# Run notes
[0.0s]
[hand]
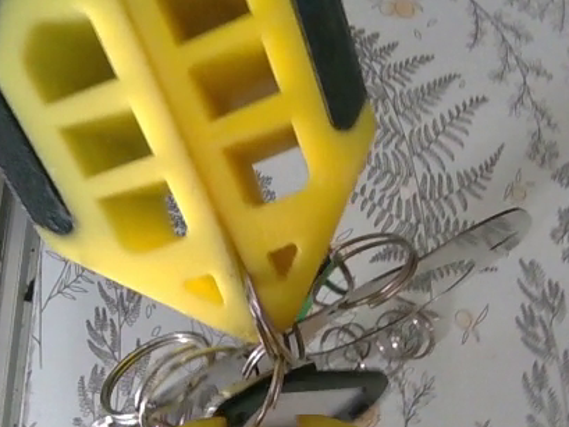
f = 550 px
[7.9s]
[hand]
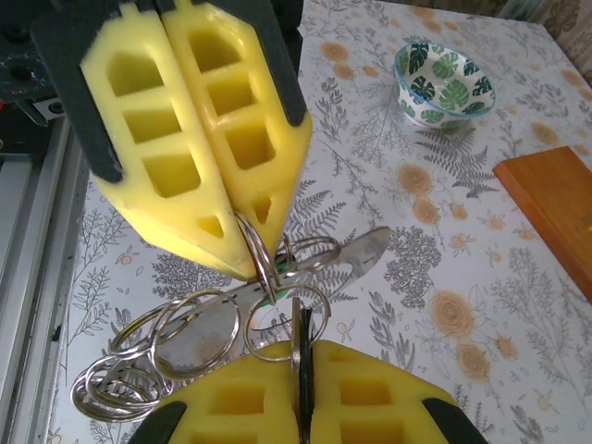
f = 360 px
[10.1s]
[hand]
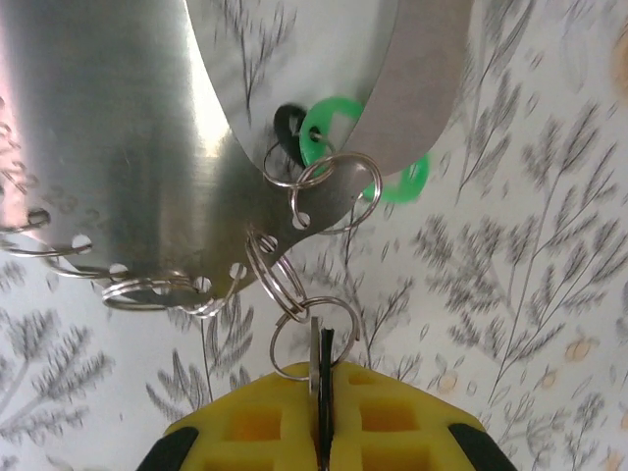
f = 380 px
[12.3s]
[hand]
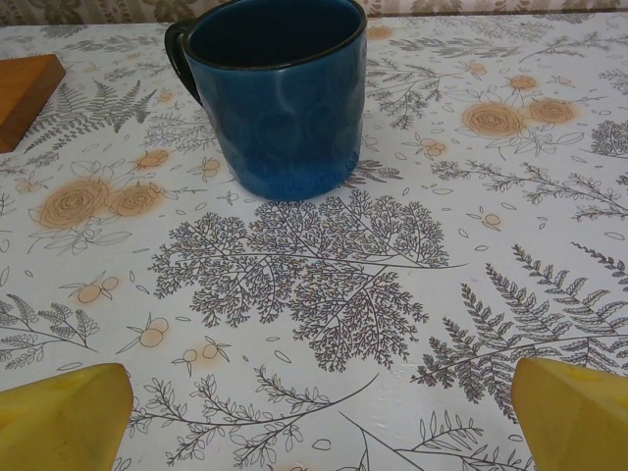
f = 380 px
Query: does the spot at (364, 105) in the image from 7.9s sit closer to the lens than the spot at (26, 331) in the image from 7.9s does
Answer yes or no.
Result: No
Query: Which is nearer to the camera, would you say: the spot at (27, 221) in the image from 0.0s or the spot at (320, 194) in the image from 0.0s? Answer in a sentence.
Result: Between the spot at (27, 221) in the image from 0.0s and the spot at (320, 194) in the image from 0.0s, the lens is nearest to the spot at (320, 194) in the image from 0.0s.
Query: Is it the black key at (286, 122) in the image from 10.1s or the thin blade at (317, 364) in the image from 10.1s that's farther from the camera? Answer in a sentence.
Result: Of the pair the black key at (286, 122) in the image from 10.1s and the thin blade at (317, 364) in the image from 10.1s, the one farther out is the black key.
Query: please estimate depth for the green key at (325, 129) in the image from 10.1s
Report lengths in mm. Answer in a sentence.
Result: The depth at the green key at (325, 129) in the image from 10.1s is 109 millimeters.
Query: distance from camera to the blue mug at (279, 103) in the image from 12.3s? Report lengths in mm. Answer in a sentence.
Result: The distance from the camera to the blue mug at (279, 103) in the image from 12.3s is 169 millimeters.
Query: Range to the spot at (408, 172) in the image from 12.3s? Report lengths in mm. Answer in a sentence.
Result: The range from the camera to the spot at (408, 172) in the image from 12.3s is 235 millimeters.
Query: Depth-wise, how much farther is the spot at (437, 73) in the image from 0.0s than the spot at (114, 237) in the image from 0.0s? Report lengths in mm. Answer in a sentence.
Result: Behind the spot at (114, 237) in the image from 0.0s, at a greater camera distance, sits the spot at (437, 73) in the image from 0.0s, by 228 millimeters.
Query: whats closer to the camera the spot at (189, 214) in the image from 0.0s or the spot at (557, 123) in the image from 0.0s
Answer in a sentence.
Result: The spot at (189, 214) in the image from 0.0s and the spot at (557, 123) in the image from 0.0s differ in depth, and the closer of them is the spot at (189, 214) in the image from 0.0s.
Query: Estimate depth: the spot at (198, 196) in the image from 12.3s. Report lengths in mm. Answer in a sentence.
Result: Looking through the camera, the spot at (198, 196) in the image from 12.3s is about 236 millimeters away.
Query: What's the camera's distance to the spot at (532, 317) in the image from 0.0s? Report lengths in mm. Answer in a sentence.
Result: The spot at (532, 317) in the image from 0.0s appears at a camera distance of 260 millimeters.
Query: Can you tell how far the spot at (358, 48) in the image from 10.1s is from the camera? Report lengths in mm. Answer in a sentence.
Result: The estimated depth of the spot at (358, 48) in the image from 10.1s from the camera is 106 millimeters.
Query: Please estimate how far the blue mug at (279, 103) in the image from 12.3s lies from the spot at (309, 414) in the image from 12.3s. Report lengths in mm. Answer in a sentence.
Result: The distance separating the blue mug at (279, 103) in the image from 12.3s and the spot at (309, 414) in the image from 12.3s is roughly 131 millimeters.
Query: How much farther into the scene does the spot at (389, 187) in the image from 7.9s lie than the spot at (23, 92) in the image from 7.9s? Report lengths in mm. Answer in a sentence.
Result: Along the optical axis, the spot at (389, 187) in the image from 7.9s is offset behind the spot at (23, 92) in the image from 7.9s by 274 millimeters.
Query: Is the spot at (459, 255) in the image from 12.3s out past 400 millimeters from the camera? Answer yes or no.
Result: No
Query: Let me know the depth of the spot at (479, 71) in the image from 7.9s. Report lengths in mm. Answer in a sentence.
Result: Measured from the camera, the spot at (479, 71) in the image from 7.9s is 431 millimeters away.
